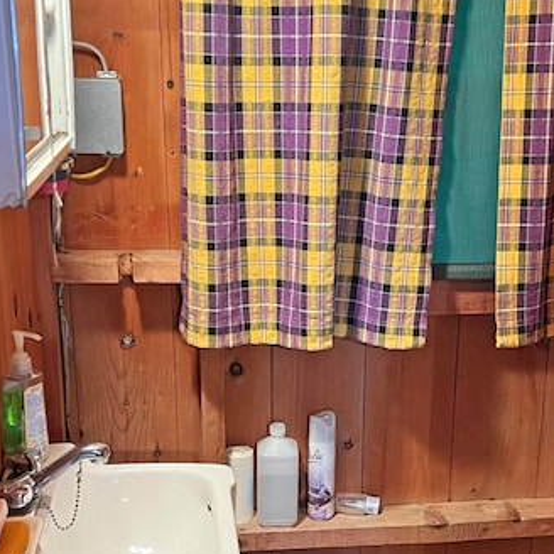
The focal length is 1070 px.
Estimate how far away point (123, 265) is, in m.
2.012
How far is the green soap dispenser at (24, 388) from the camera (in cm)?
156.2
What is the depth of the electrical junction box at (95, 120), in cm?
195.2
